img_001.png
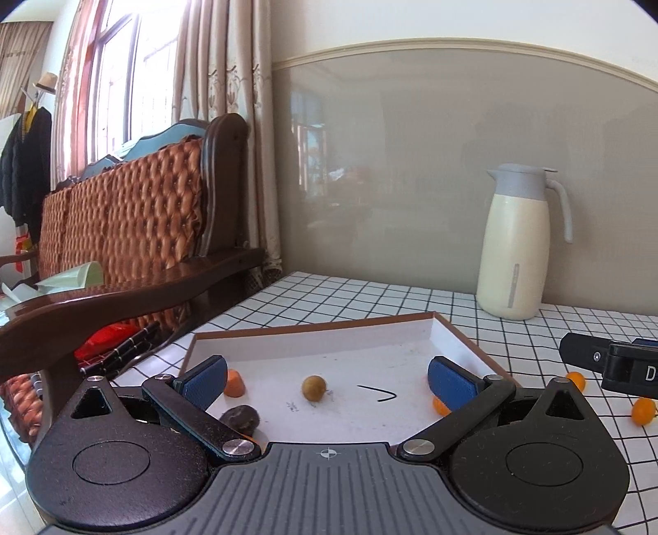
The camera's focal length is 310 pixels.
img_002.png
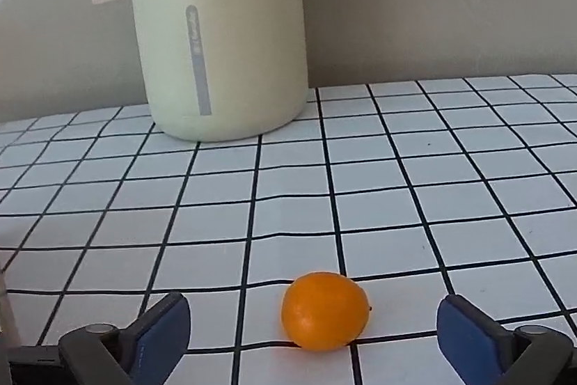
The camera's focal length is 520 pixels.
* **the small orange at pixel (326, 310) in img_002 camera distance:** 18.9 centimetres.
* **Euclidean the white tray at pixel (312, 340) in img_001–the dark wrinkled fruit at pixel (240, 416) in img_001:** 16.2 centimetres.
